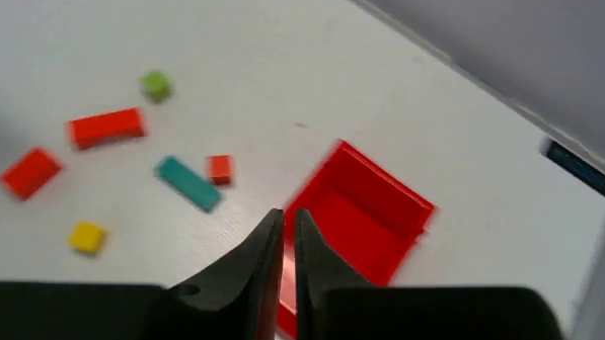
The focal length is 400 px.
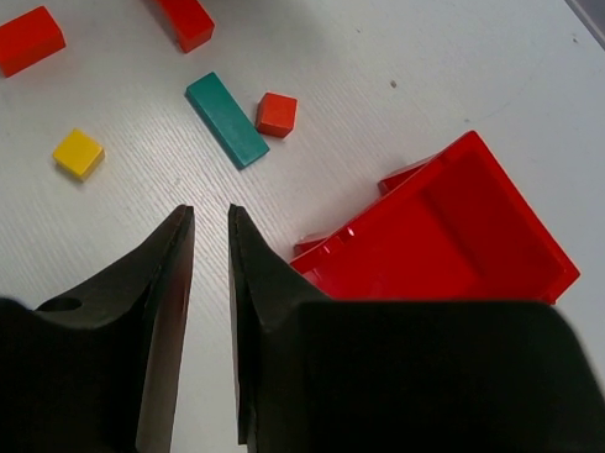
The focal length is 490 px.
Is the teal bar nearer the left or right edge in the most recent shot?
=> Left.
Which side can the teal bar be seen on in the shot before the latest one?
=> Left.
